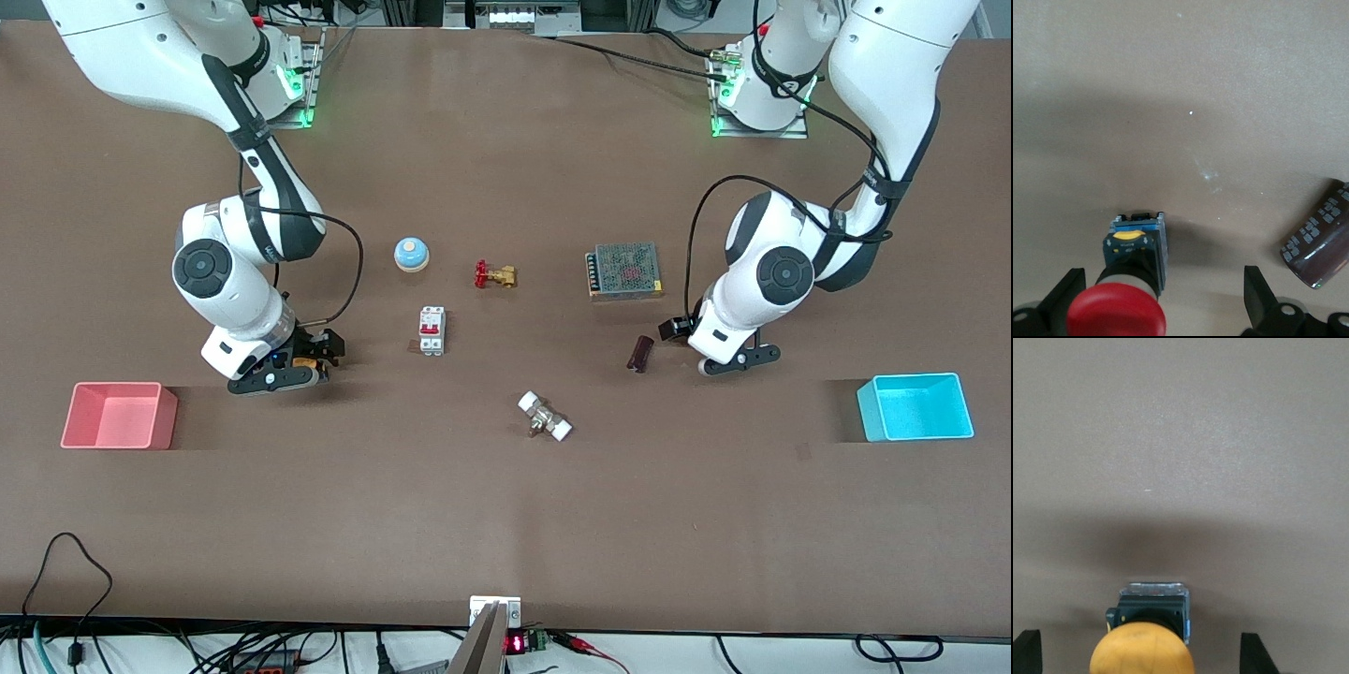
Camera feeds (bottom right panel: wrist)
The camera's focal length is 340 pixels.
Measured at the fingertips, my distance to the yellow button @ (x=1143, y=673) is 4.0 cm.
